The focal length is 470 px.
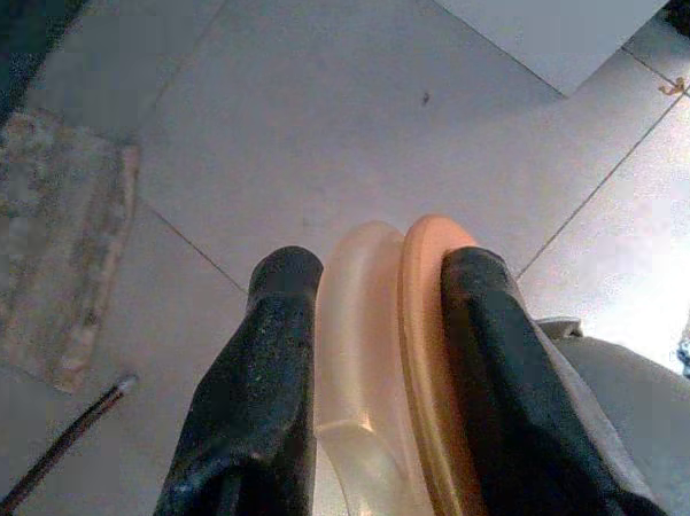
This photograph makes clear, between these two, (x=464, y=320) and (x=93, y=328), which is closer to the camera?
(x=464, y=320)

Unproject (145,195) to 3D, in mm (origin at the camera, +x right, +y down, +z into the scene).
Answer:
(-324, -102, 753)

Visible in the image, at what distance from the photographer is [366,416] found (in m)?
0.068

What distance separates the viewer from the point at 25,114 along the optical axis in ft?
2.617

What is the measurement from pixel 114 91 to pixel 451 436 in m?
0.871

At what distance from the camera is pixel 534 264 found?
2.046ft

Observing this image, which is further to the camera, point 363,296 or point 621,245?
point 621,245

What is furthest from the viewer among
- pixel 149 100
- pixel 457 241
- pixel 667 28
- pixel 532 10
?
pixel 149 100

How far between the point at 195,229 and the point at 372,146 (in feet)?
1.006

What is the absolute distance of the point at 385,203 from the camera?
663 millimetres

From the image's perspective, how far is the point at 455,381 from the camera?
7.2 centimetres

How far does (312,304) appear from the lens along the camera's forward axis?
3.08 inches

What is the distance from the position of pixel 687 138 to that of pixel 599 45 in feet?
0.728

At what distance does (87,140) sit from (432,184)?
576 mm

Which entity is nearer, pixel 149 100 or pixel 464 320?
pixel 464 320

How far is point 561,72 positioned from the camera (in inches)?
22.19

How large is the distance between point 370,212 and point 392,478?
0.611 metres

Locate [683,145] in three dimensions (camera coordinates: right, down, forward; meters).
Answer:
(0.428, -0.143, 0.583)

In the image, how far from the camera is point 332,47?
2.206 ft

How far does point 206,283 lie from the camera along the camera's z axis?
0.735m

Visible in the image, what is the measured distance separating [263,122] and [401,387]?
2.235 feet

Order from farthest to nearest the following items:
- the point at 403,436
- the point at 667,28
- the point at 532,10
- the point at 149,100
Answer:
the point at 149,100 → the point at 667,28 → the point at 532,10 → the point at 403,436

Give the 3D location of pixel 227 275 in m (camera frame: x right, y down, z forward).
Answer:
(-0.182, 0.028, 0.726)
